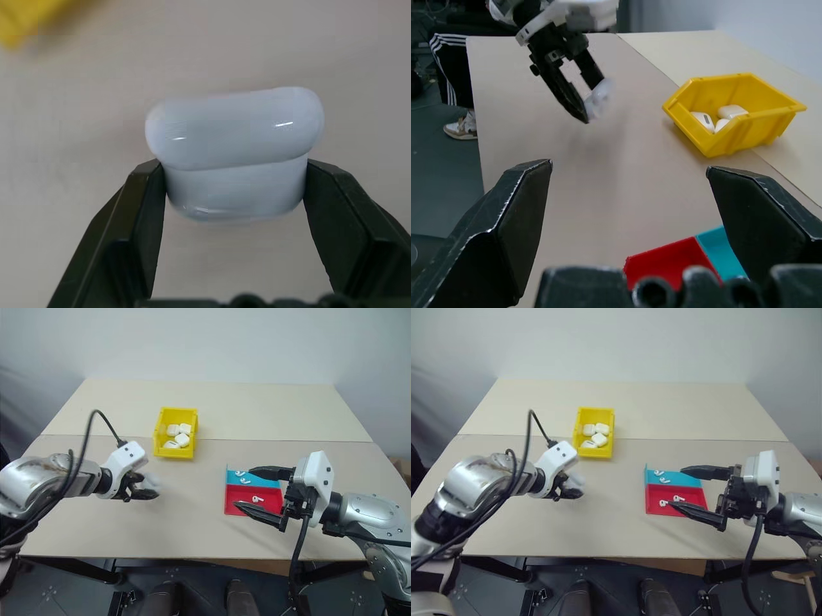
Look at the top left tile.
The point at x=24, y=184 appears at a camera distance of 0.152 m.
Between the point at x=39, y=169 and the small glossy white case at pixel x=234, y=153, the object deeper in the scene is the point at x=39, y=169.
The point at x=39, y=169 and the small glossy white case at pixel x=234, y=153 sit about 0.130 m from each other.
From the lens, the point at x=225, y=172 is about 0.082 m away.
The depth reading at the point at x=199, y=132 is 0.075 m.
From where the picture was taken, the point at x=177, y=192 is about 0.088 m away.
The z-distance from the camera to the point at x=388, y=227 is 0.062 m.
